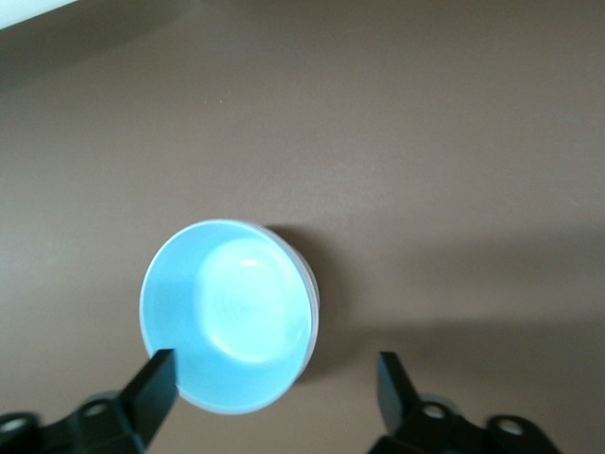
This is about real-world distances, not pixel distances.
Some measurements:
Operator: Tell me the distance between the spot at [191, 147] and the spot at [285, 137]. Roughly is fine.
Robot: 3 inches.
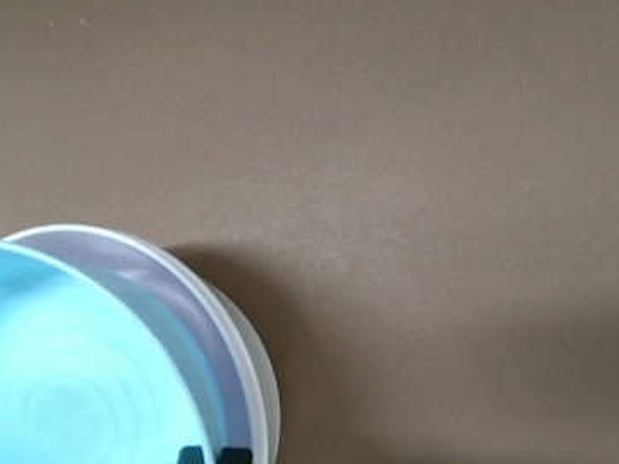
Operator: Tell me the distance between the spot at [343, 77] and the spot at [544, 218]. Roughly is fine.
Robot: 3 inches.
